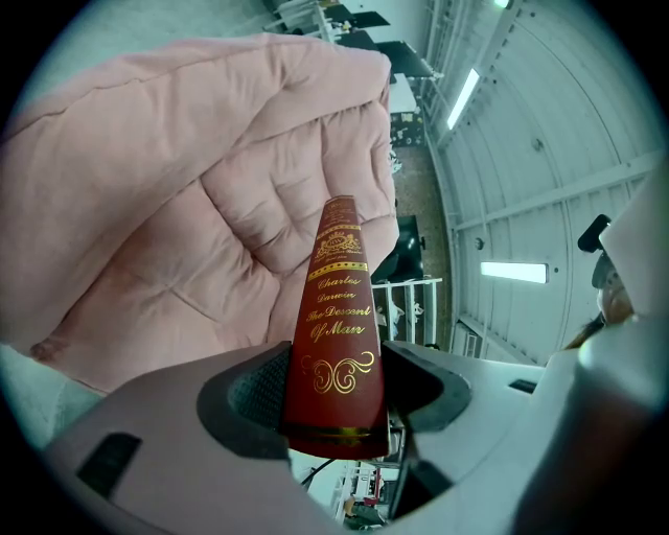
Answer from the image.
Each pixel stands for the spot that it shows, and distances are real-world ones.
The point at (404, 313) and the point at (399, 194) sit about 2.39 m from each other.
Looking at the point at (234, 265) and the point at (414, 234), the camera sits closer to the point at (234, 265).
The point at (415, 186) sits 2.95 m from the camera.
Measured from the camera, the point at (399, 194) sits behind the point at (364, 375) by 2.92 m.
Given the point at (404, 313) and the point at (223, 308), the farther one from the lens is the point at (404, 313).
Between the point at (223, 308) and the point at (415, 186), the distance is 3.70 m.
